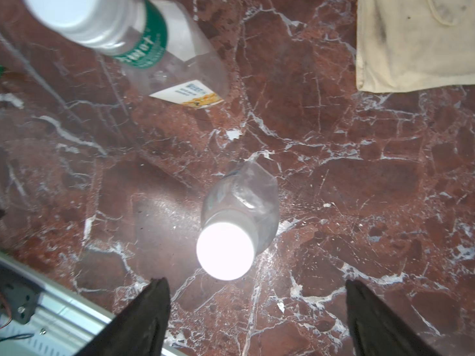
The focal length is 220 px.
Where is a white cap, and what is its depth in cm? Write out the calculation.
Location: (228, 239)
Edge pixels: (201, 232), (254, 258)
Apparent span = sqrt((254 - 201)**2 + (258 - 232)**2) = 59 px
Physical span ~ 3.8 cm
Depth = focal length * physical span / apparent span = 220 * 3.8 / 59 = 14.2 cm
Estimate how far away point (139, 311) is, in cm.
7.4
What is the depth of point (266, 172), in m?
0.30
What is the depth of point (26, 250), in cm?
36.2
